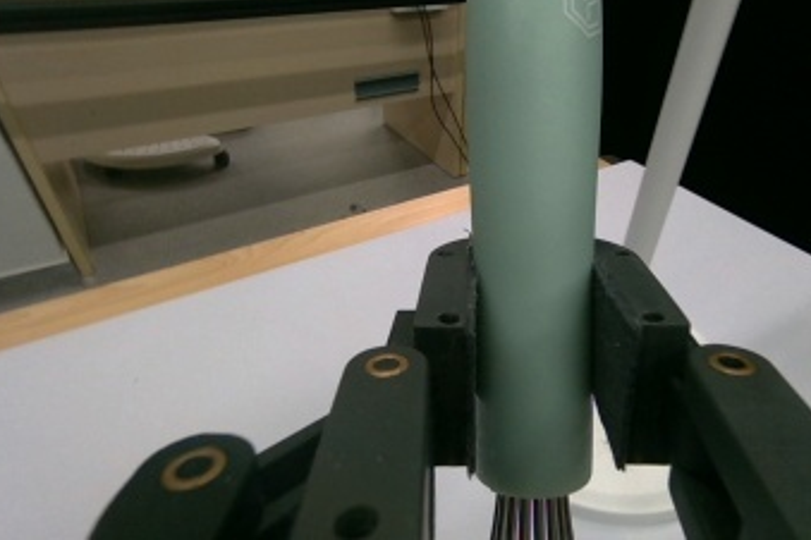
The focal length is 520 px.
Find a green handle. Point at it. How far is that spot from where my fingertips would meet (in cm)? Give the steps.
Where the fingertips would meet: pixel (520, 288), depth ~ 11.4 cm
Green handle: pixel (532, 206), depth ~ 8.6 cm
Ahead = object depth - fingertip depth = 8.6 - 11.4 = -2.8 cm
Right of the fingertips ~ 0.0 cm
Down from the fingertips ~ -1.5 cm
Total distance = sqrt(ahead**2 + right**2 + down**2) = sqrt((-2.8)**2 + 0.0**2 + (-1.5)**2) = 3.2 cm
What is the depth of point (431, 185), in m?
1.809
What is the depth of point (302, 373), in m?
0.377
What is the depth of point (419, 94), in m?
1.609
